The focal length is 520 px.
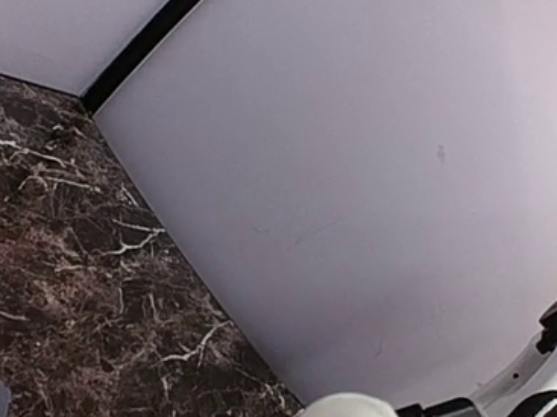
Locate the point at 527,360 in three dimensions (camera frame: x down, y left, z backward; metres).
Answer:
(0.146, -0.229, -0.436)

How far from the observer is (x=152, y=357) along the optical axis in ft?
1.85

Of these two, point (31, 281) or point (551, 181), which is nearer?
point (31, 281)

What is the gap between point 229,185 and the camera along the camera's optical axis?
858 millimetres

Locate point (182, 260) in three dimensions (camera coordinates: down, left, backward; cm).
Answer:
(7.9, 14.6, -78.6)

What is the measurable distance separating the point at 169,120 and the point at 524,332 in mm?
681

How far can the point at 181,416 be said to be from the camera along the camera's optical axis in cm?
52.4

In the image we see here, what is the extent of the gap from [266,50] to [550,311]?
607 millimetres

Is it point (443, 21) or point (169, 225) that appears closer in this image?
point (443, 21)

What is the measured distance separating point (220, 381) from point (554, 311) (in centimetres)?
40.1

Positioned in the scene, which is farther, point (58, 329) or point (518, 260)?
point (518, 260)

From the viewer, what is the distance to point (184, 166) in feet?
2.92

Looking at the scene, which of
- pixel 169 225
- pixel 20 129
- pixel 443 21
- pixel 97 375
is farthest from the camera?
pixel 169 225

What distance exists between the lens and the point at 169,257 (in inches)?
29.78

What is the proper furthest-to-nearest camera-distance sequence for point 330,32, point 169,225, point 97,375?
point 169,225 > point 330,32 > point 97,375

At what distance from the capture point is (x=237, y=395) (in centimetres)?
63.2

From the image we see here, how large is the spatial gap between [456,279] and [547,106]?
290 millimetres

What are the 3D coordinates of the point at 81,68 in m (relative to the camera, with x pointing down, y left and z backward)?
(-0.242, 0.358, -0.868)

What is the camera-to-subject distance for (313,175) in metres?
0.81

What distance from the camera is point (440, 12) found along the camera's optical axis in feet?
2.42

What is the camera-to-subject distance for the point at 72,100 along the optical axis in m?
0.84

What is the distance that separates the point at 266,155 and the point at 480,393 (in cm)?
50.3

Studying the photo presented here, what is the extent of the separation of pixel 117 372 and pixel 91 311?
7.4 cm
